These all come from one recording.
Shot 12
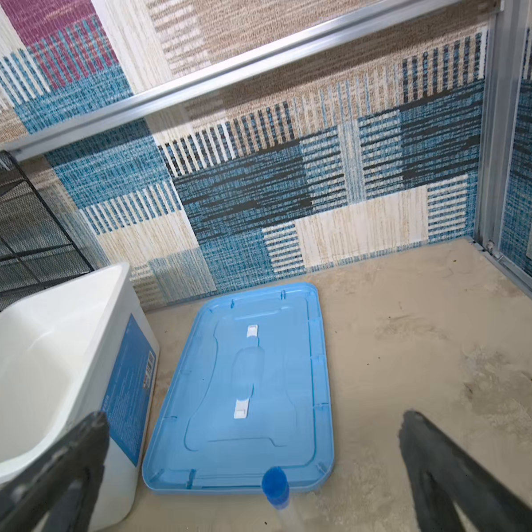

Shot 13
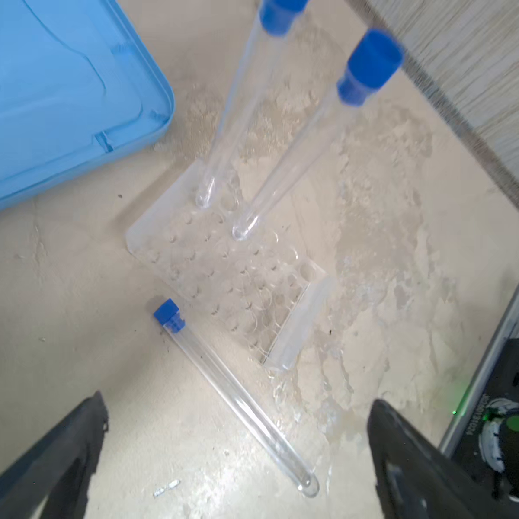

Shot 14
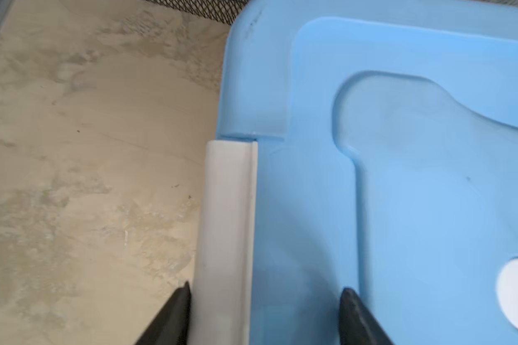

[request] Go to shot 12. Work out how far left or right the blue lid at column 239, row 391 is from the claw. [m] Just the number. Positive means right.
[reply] -0.020
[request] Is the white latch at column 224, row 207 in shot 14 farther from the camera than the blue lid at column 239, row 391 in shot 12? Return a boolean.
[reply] false
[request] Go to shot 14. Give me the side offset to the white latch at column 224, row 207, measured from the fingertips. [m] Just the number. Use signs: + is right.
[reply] -0.012
